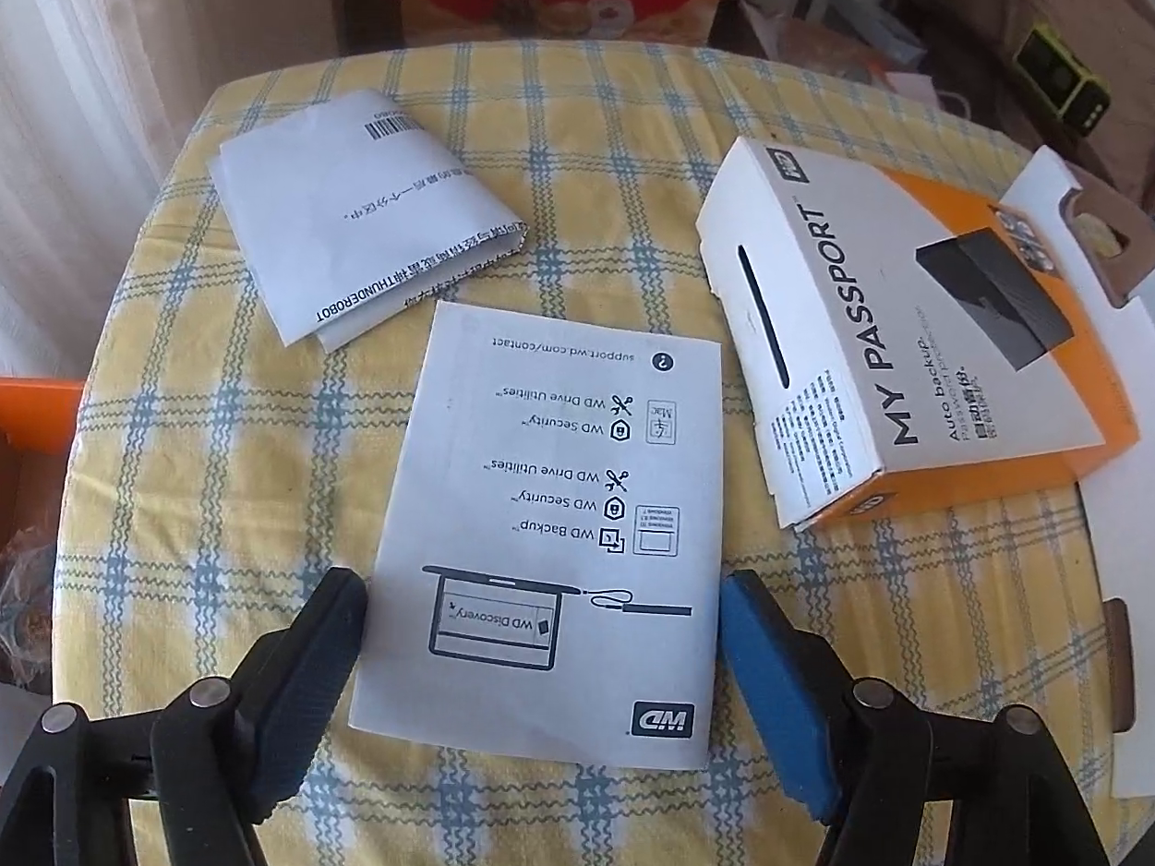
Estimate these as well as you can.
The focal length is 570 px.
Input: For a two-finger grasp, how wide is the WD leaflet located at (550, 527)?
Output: About 77 mm, judging by the image.
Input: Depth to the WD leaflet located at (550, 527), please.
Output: It's 126 mm away.
